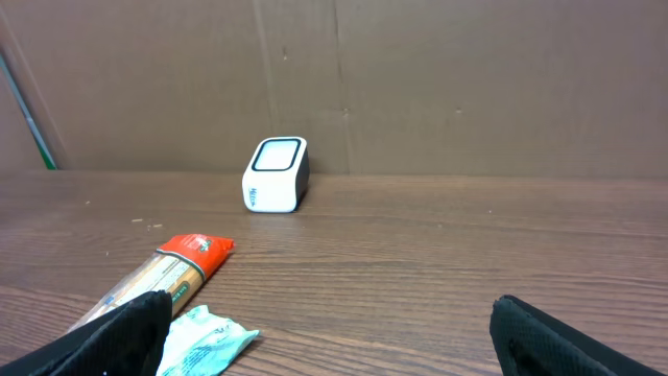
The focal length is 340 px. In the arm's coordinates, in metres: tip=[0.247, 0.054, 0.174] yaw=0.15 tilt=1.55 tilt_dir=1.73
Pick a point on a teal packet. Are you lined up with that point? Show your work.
Teal packet: pixel (207, 339)
Spot straight below the gripper: below the picture
Offset right in the picture ≈ -0.125 m
Offset up in the picture ≈ 0.133 m
Picture right, in the arm's axes = (cos(yaw), sin(yaw)) = (cos(0.15), sin(0.15)) = (0.989, 0.149)
Picture up, in the arm's axes = (-sin(yaw), cos(yaw)) = (-0.149, 0.989)
Move = offset right * picture right + offset up * picture up = -0.125 * (0.989, 0.149) + 0.133 * (-0.149, 0.989) = (-0.143, 0.113) m
New position = tip + move = (0.247, 0.054) + (-0.143, 0.113) = (0.104, 0.167) m
Length of the move = sqrt((-0.143)^2 + 0.113^2) = 0.182 m
Lined up (within 0.02 m)? 0.182 >= 0.02, so no
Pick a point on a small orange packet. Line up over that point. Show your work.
Small orange packet: pixel (184, 262)
Spot straight below the gripper: below the picture
Offset right in the picture ≈ -0.188 m
Offset up in the picture ≈ 0.240 m
Picture right, in the arm's axes = (cos(yaw), sin(yaw)) = (cos(0.15), sin(0.15)) = (0.989, 0.149)
Picture up, in the arm's axes = (-sin(yaw), cos(yaw)) = (-0.149, 0.989)
Move = offset right * picture right + offset up * picture up = -0.188 * (0.989, 0.149) + 0.240 * (-0.149, 0.989) = (-0.222, 0.209) m
New position = tip + move = (0.247, 0.054) + (-0.222, 0.209) = (0.025, 0.263) m
Length of the move = sqrt((-0.222)^2 + 0.209^2) = 0.305 m
Lined up already (within 0.02 m)? 0.305 >= 0.02, so no
